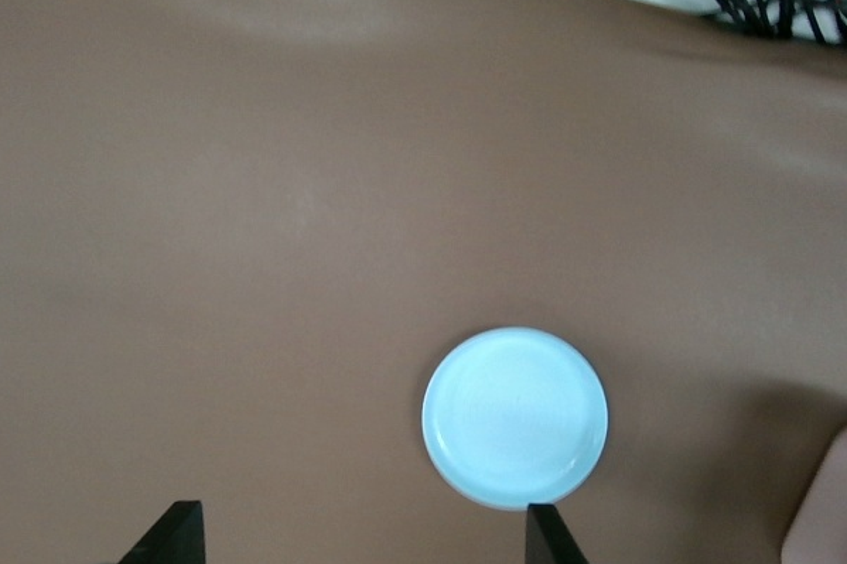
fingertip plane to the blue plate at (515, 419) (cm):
40
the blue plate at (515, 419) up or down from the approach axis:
down
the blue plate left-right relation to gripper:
right
